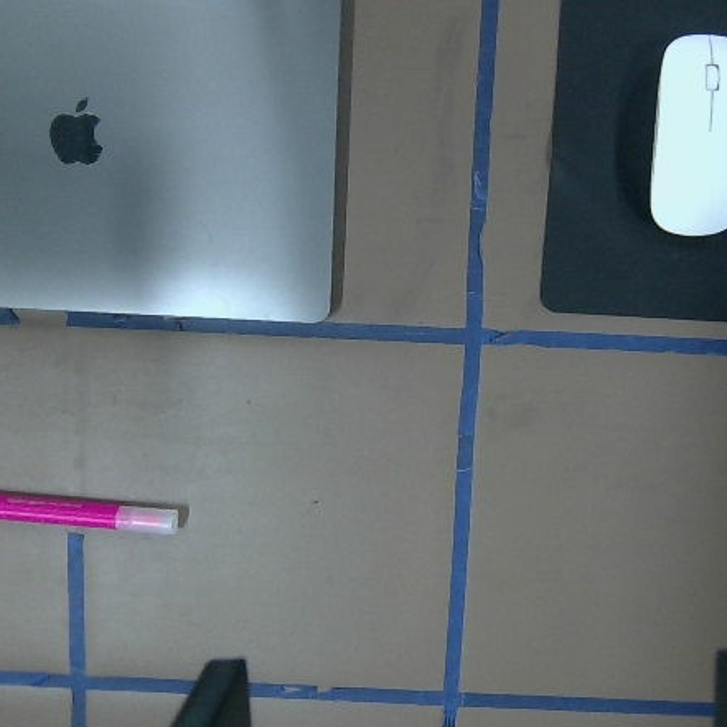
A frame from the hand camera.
left or right of the jaws: the mouse
Going by the photo, right.
On which side, left or right, of the fingers is the notebook?
Left, judging by the image.
Robot, is the pen under 20 inches from your finger tips?
yes
how far ahead along the gripper direction is the mouse
Round it.
Around 12 inches to go.
